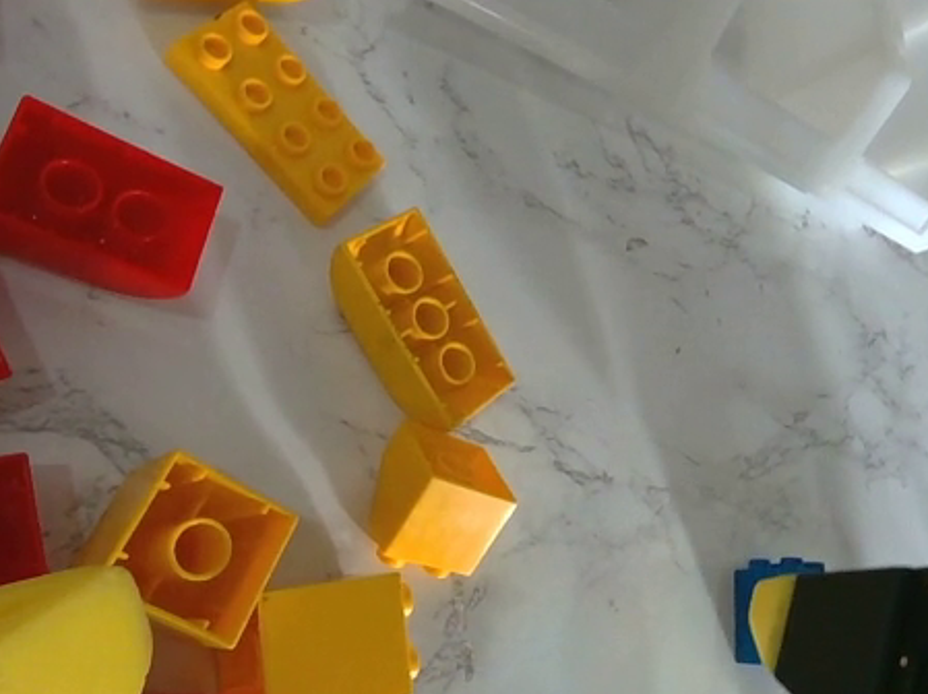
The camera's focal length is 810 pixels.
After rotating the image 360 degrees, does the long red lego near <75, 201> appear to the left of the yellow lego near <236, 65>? Yes.
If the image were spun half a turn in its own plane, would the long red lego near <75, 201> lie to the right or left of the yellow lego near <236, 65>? Right.
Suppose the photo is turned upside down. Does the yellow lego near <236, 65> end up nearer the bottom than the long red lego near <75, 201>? Yes.
